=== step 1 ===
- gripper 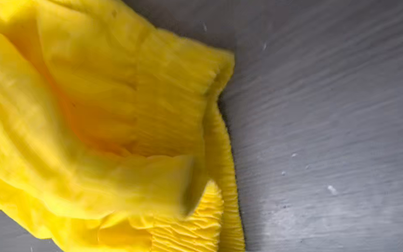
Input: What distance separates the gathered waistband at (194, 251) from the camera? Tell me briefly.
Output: About 18.5 cm.
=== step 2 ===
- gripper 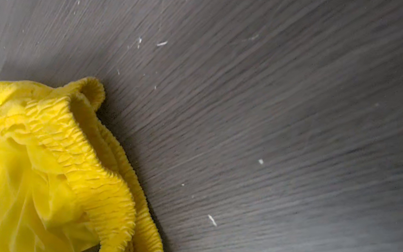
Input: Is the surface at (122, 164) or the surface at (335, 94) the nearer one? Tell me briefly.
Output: The surface at (335, 94), by the look of it.
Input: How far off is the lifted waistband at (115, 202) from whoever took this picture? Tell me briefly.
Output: Roughly 17.5 cm.
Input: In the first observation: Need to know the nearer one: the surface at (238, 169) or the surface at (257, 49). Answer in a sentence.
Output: The surface at (257, 49) is nearer the lens.
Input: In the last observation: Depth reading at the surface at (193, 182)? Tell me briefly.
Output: Roughly 16.9 cm from the viewpoint.
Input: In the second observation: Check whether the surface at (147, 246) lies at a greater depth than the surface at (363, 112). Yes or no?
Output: yes
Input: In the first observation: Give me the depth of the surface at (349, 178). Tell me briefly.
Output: 17.3 cm.
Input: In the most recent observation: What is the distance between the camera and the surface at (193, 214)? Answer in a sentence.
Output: It's roughly 17.2 cm from the lens.
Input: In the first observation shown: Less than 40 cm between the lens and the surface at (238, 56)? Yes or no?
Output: yes
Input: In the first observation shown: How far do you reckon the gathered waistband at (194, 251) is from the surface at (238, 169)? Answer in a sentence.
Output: They're about 5.5 cm apart.
